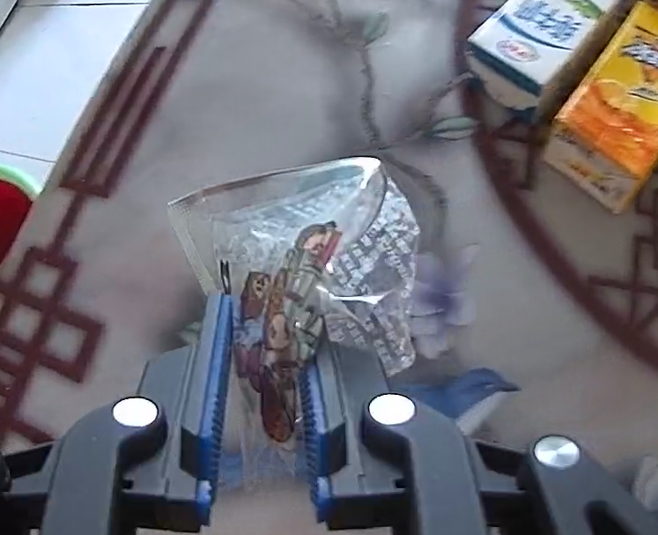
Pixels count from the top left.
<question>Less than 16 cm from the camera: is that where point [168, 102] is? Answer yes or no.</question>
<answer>No</answer>
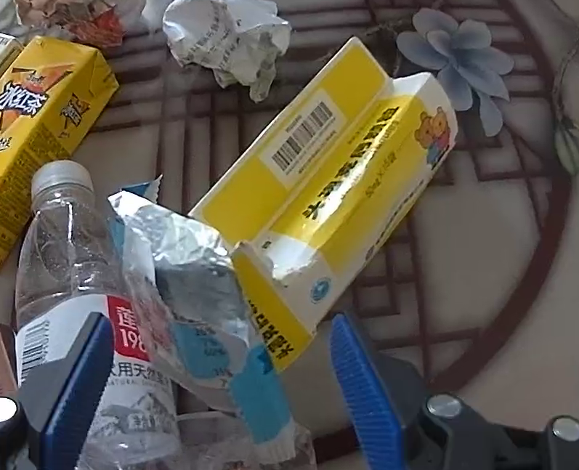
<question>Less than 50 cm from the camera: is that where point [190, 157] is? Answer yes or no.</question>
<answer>Yes</answer>
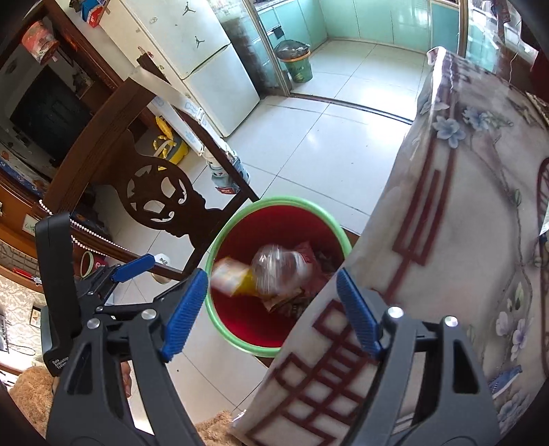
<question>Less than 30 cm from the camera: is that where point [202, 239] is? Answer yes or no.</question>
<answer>No</answer>
